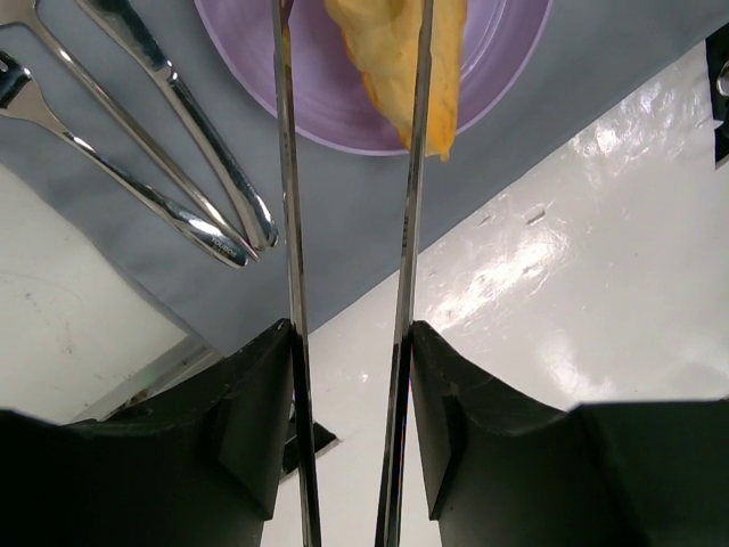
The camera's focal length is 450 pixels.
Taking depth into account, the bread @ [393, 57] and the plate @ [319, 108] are 5.6 cm apart.
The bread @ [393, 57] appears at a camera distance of 20.9 cm.
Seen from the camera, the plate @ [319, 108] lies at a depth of 24.8 cm.
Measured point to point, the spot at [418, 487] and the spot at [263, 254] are 29.9 cm apart.
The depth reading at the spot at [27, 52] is 20.8 cm.
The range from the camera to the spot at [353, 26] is 20.1 cm.
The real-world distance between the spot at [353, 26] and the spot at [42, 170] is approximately 17.5 cm.
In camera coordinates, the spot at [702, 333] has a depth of 49.5 cm.
